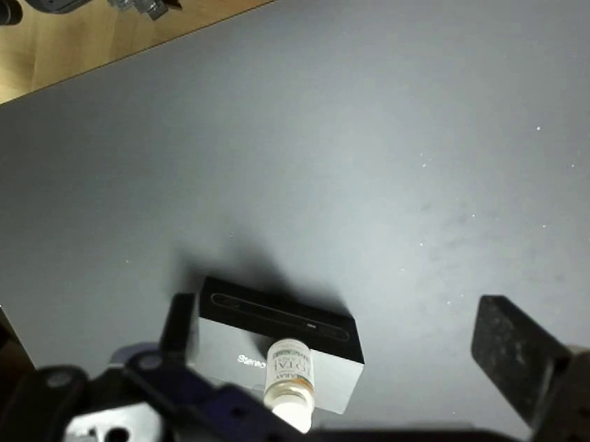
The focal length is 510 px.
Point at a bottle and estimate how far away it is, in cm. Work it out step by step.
Position in the image: (290, 372)
Edge pixels: (265, 383), (315, 387)
Span in the image = √((315 - 265)² + (387 - 383)²) = 50 px
Physical span ≈ 4.9 cm
Distance from the camera = focal length · physical span / span in the image = 510 · 4.9 / 50 = 50.0 cm
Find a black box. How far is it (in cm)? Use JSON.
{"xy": [279, 316], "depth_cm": 61.6}
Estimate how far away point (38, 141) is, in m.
0.610
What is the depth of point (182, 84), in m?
0.571
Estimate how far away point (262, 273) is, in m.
0.653
